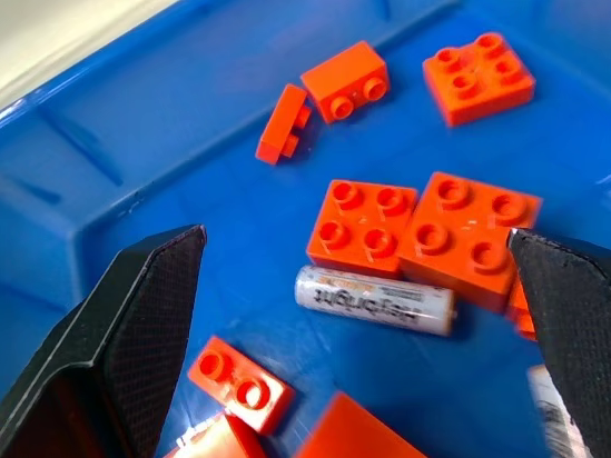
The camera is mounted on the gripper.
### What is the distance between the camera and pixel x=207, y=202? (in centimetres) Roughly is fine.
19

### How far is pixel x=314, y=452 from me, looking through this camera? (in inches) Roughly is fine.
4

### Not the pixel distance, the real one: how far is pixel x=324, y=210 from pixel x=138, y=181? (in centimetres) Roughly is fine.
9

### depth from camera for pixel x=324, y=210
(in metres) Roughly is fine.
0.15

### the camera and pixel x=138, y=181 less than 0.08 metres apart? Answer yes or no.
no

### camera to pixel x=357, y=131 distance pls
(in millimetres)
180

